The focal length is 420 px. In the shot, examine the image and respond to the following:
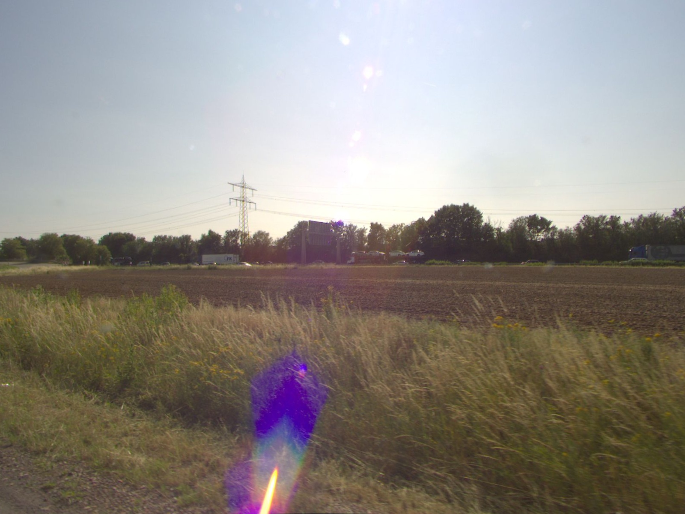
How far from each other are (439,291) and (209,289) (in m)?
9.65

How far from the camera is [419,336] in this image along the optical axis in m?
5.69

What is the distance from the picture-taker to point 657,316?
10.0m

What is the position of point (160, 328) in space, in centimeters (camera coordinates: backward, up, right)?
(-692, -116, -309)

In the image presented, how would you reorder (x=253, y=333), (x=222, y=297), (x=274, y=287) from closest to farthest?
(x=253, y=333), (x=222, y=297), (x=274, y=287)

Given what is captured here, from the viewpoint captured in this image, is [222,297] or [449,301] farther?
[222,297]

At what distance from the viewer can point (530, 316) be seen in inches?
395

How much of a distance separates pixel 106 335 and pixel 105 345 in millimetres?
806

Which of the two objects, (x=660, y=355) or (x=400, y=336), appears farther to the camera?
(x=400, y=336)

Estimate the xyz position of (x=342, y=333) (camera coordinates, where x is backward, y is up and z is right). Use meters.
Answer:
(-6.18, -1.09, 0.00)

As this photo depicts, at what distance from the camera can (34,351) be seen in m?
7.02

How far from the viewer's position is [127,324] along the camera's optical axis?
7.36 meters

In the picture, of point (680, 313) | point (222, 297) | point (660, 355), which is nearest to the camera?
point (660, 355)

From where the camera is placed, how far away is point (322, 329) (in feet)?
21.2

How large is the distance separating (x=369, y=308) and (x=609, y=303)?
7.06 meters

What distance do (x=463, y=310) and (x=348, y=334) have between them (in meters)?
5.60

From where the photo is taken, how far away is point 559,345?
507cm

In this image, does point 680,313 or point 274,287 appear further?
point 274,287

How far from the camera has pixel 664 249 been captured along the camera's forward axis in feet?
268

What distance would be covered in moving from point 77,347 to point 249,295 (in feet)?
29.6

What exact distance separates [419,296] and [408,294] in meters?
0.60

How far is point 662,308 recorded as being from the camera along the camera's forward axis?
464 inches

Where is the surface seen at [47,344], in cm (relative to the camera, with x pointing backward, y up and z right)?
(-666, -140, -488)
